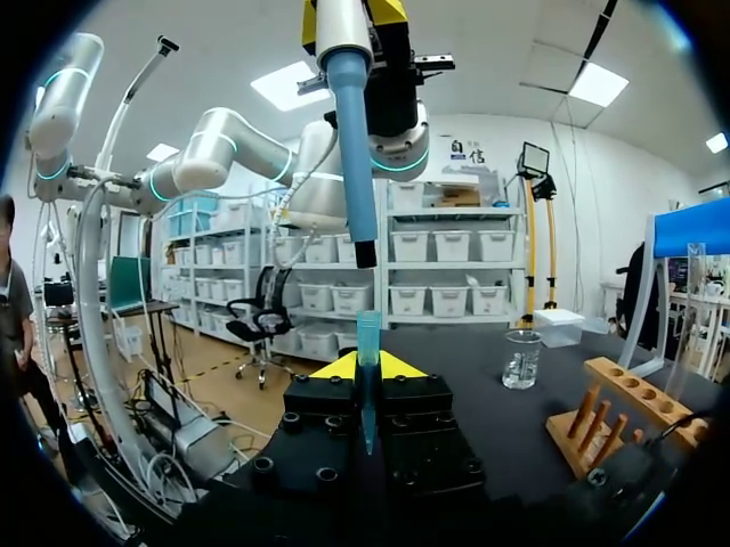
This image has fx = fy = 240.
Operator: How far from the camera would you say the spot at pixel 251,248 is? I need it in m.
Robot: It's about 2.33 m away.
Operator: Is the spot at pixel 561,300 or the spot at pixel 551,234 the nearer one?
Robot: The spot at pixel 551,234, by the look of it.
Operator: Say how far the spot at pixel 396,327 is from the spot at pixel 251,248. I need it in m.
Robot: Looks like 1.67 m.
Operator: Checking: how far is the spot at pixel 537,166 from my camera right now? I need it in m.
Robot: Close to 1.37 m.
